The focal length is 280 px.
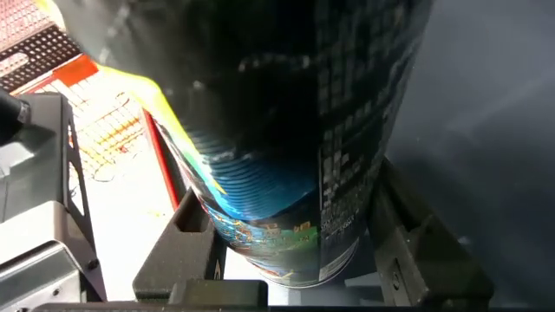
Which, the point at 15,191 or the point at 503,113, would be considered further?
the point at 15,191

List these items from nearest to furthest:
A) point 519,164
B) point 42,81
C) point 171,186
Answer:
point 519,164 → point 171,186 → point 42,81

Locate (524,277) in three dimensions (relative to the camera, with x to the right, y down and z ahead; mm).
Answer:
(111, 54, 128)

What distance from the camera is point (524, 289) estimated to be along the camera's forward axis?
0.127 m

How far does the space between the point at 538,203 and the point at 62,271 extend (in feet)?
1.249

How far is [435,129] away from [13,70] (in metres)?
0.680

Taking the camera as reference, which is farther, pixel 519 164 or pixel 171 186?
pixel 171 186

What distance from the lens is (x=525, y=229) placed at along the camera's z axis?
137 mm

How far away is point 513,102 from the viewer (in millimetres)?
169

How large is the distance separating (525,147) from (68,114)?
0.510 m

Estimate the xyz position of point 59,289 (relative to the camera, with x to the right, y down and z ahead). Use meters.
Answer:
(-0.213, 0.126, 0.271)

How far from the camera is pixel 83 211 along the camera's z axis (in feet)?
1.080

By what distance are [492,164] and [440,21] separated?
0.124 m

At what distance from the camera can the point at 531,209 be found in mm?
140

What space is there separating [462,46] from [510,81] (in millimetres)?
40

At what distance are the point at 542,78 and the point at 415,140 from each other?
0.086 m

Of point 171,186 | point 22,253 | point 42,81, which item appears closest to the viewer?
point 171,186

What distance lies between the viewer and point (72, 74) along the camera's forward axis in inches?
22.26

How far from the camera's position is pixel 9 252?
27.5 cm

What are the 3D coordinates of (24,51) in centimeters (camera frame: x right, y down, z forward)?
(-45.0, -19.0, 49.4)

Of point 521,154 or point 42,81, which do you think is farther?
point 42,81

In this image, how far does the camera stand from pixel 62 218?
0.293m

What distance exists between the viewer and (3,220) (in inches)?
11.82
